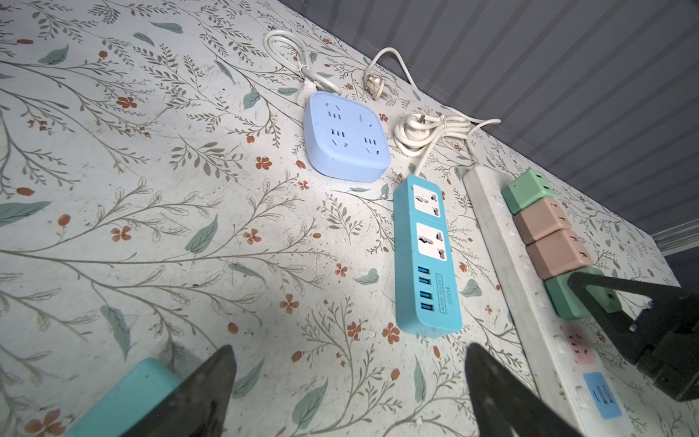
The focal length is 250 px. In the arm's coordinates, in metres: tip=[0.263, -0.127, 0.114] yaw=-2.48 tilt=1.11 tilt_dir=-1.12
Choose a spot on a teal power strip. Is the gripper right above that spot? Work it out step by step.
Teal power strip: pixel (427, 264)
Going straight down, the gripper lands at: (290, 378)
Gap right in the picture ≈ 0.112 m
Gap up in the picture ≈ 0.087 m
Picture right, in the arm's axes = (cos(yaw), sin(yaw)) = (cos(-2.48), sin(-2.48)) = (-0.789, -0.614)
Picture up, in the arm's axes = (-sin(yaw), cos(yaw)) = (0.614, -0.789)
Move = gap right × picture right + gap up × picture up = 0.112 × (-0.789, -0.614) + 0.087 × (0.614, -0.789) = (-0.035, -0.137) m
Goal = tip + move = (0.263, -0.127) + (-0.035, -0.137) = (0.228, -0.264) m
Distance to move = √((-0.035)² + (-0.137)²) = 0.141 m
Lined up (within 0.02 m)? 0.141 ≥ 0.02, so no
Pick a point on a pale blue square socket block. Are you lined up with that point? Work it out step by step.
Pale blue square socket block: pixel (345, 140)
Going straight down, the gripper lands at: (290, 378)
Gap right in the picture ≈ 0.024 m
Gap up in the picture ≈ 0.204 m
Picture right, in the arm's axes = (cos(yaw), sin(yaw)) = (cos(-2.48), sin(-2.48)) = (-0.789, -0.614)
Picture up, in the arm's axes = (-sin(yaw), cos(yaw)) = (0.614, -0.789)
Move = gap right × picture right + gap up × picture up = 0.024 × (-0.789, -0.614) + 0.204 × (0.614, -0.789) = (0.106, -0.176) m
Goal = tip + move = (0.263, -0.127) + (0.106, -0.176) = (0.369, -0.303) m
Distance to move = √(0.106² + (-0.176)²) = 0.205 m
Lined up (within 0.02 m)? 0.205 ≥ 0.02, so no
